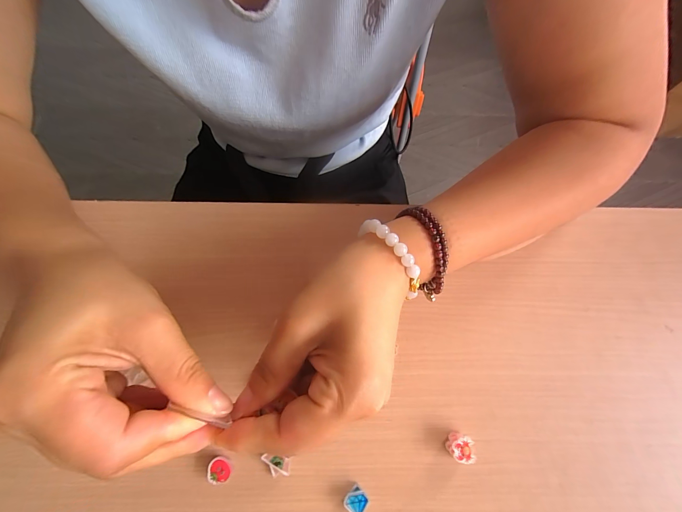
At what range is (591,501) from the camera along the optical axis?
19.0cm

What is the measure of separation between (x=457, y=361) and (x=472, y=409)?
0.031m

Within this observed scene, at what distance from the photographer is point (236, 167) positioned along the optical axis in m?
0.409

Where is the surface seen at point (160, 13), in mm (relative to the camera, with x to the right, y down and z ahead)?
(-122, -164, 201)

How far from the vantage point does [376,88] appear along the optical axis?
0.263m

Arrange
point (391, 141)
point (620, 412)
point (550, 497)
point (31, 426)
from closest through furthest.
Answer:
point (31, 426)
point (550, 497)
point (620, 412)
point (391, 141)

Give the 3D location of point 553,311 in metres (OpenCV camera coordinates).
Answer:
(0.163, 0.042, 0.228)

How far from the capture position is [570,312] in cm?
22.8

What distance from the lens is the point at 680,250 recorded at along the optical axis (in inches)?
9.88

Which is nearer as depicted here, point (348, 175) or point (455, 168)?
point (348, 175)

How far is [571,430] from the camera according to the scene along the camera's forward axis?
0.203 meters

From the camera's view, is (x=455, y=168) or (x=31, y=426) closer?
(x=31, y=426)

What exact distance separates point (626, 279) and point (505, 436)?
0.529 feet

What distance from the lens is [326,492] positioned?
0.186 meters

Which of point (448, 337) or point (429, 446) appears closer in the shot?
point (429, 446)

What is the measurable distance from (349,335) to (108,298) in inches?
4.24

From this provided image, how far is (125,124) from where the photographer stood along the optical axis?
1132mm

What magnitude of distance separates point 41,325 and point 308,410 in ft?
0.358

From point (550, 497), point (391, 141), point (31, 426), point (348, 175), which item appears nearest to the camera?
point (31, 426)

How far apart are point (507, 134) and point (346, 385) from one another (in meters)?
1.400

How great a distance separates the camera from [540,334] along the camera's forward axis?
0.721ft

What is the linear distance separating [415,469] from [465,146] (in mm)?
1268

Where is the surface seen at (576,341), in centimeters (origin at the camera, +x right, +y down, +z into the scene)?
(17.3, 6.3, 21.8)
